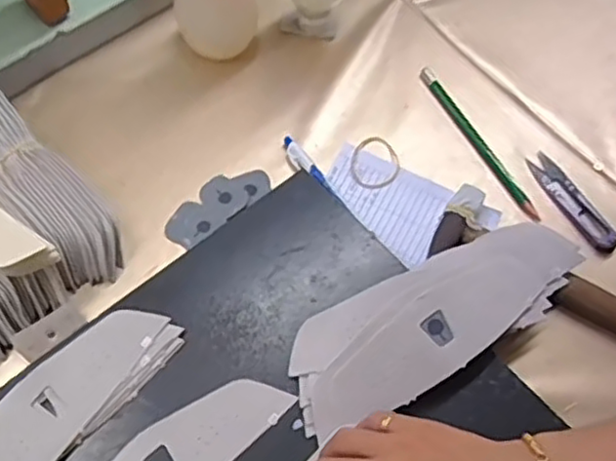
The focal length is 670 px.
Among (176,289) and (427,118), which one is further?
(427,118)

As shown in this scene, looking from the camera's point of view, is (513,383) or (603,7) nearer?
(513,383)

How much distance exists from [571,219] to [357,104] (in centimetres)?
20.1

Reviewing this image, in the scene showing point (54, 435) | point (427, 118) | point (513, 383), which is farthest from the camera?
point (427, 118)

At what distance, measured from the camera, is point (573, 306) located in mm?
523

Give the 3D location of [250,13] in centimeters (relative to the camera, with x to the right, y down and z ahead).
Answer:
(-5.1, -17.8, 60.9)

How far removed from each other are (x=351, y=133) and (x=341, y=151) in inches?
0.99

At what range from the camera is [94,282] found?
0.518 m

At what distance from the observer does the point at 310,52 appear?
65.0cm

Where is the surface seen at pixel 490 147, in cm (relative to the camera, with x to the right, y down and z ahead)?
(15.1, -6.4, 60.1)

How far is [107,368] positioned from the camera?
45.4cm

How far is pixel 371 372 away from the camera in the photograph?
1.482ft

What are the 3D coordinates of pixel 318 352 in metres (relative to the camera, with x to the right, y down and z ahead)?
(0.007, 0.087, 0.464)

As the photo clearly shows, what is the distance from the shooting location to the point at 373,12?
679mm

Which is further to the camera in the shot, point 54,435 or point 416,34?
point 416,34

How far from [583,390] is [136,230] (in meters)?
0.365

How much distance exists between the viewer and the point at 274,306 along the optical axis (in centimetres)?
49.2

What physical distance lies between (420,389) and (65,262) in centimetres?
27.5

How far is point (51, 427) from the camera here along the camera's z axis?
431 millimetres

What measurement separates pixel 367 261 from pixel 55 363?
240mm

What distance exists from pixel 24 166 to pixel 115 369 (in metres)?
0.172

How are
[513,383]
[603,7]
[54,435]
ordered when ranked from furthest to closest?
[603,7]
[513,383]
[54,435]

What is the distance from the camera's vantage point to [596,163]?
1.969ft
